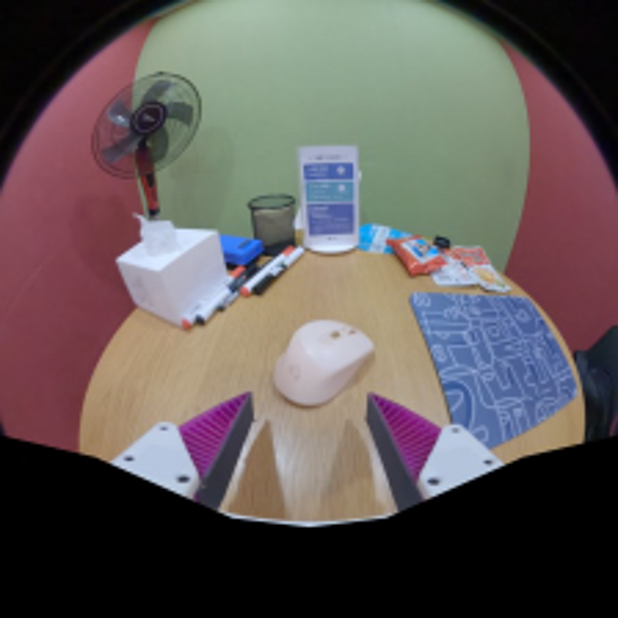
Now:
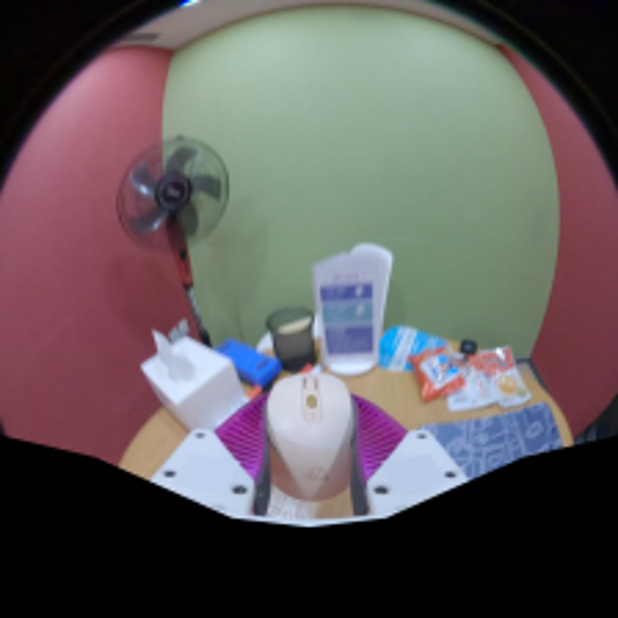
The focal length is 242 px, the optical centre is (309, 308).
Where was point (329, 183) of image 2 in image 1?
[298, 111]
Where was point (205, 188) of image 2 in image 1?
[177, 116]
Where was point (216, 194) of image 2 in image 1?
[188, 120]
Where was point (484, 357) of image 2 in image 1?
[458, 250]
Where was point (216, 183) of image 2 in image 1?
[189, 109]
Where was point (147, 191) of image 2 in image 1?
[123, 120]
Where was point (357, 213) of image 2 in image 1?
[324, 138]
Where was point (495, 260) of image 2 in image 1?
[460, 193]
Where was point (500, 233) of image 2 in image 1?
[466, 169]
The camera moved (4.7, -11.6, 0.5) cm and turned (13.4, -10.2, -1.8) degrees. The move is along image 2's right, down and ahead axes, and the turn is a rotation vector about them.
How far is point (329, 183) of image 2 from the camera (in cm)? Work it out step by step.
Match in image 1: (298, 111)
Lens distortion: too large to triangulate
Estimated depth ≈ 101.5 cm
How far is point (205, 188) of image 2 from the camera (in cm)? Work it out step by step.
Match in image 1: (177, 116)
Lens distortion: too large to triangulate
Estimated depth ≈ 76.6 cm
